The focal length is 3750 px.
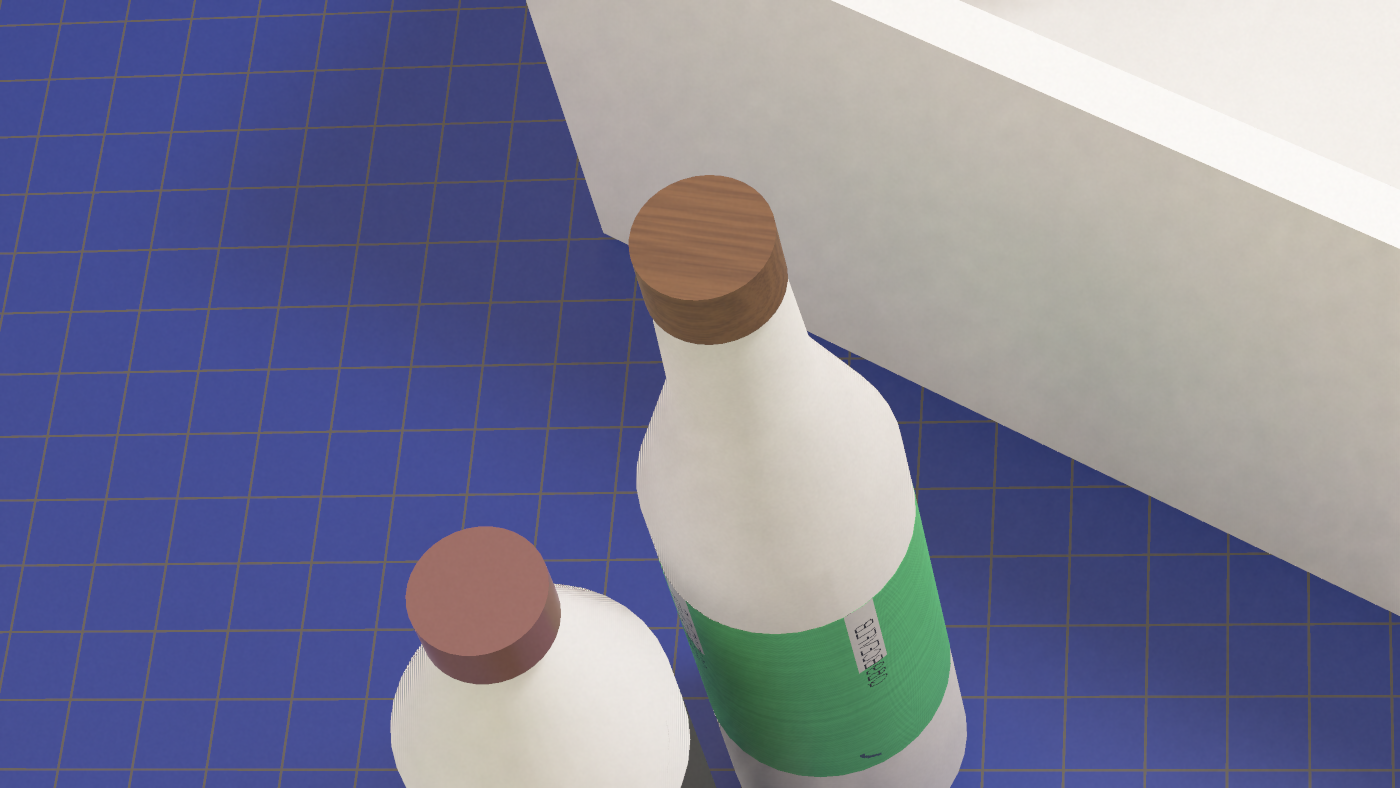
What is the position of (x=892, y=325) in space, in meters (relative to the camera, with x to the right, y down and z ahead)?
(0.050, -0.018, 0.976)

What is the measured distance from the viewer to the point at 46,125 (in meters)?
1.090

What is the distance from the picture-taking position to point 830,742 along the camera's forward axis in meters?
0.882

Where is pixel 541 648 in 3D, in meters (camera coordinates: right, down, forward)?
(-0.033, 0.052, 0.770)

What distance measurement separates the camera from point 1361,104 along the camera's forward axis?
3.334 ft

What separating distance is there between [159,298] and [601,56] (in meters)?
0.174

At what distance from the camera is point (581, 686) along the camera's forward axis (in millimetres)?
787

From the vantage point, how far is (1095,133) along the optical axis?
2.730 ft

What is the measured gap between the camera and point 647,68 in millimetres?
938

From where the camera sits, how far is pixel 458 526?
3.272ft

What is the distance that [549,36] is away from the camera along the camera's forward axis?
956mm

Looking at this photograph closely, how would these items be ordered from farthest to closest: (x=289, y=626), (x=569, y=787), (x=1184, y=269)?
(x=289, y=626), (x=1184, y=269), (x=569, y=787)

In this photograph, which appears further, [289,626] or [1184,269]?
[289,626]

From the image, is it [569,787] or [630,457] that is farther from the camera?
[630,457]

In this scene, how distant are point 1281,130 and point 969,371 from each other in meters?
0.118

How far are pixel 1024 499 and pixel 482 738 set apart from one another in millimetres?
233

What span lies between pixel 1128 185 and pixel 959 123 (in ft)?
0.150

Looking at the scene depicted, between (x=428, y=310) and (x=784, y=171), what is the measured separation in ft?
0.455

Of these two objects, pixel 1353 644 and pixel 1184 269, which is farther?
pixel 1353 644

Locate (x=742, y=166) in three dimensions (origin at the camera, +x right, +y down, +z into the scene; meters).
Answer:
(0.011, -0.058, 0.952)

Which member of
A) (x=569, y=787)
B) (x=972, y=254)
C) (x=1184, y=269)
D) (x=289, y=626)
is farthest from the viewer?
(x=289, y=626)

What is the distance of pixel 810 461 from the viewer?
798 millimetres

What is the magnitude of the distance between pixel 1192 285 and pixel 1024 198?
4.5 centimetres
